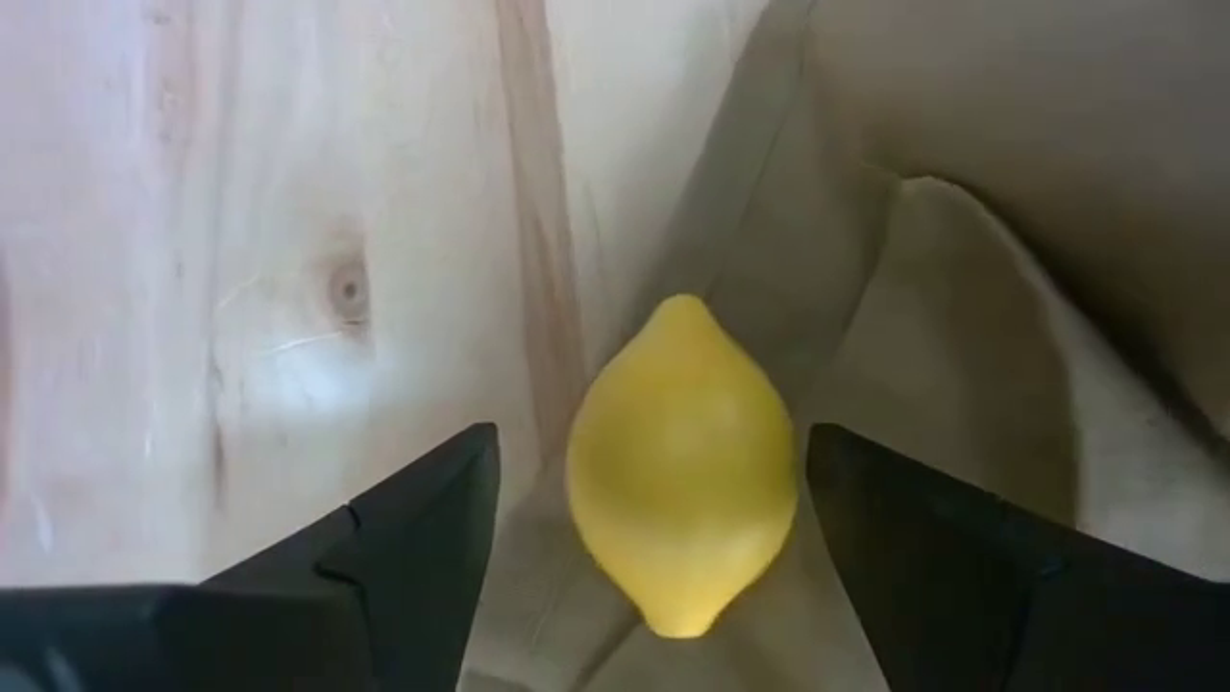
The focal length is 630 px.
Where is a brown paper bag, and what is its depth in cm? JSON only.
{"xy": [961, 289], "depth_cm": 11.4}
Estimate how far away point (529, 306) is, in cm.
14.0
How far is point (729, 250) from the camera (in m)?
0.140
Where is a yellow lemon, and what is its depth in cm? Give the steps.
Pixel: (683, 462)
Endpoints: (587, 551), (776, 387)
Span in pixels = sqrt((776 - 587)^2 + (551 - 387)^2) = 250 px
Real span ≈ 4.6 cm
Distance = focal length * real span / span in pixels = 630 * 4.6 / 250 = 11.6 cm
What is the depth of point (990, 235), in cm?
10.9
